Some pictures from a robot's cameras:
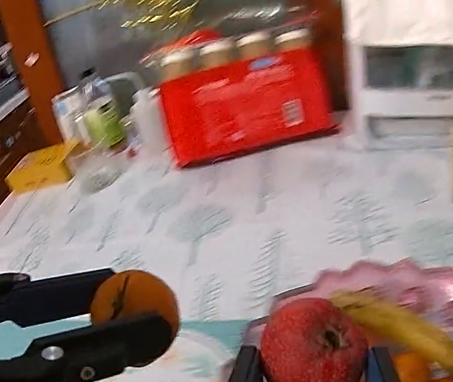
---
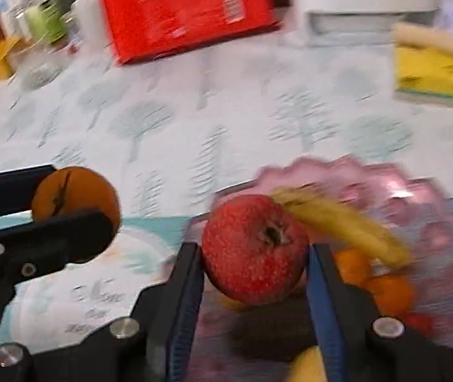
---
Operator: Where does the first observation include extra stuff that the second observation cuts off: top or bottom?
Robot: Top
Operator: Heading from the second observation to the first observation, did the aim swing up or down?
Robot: Up
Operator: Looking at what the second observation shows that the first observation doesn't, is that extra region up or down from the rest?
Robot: Down
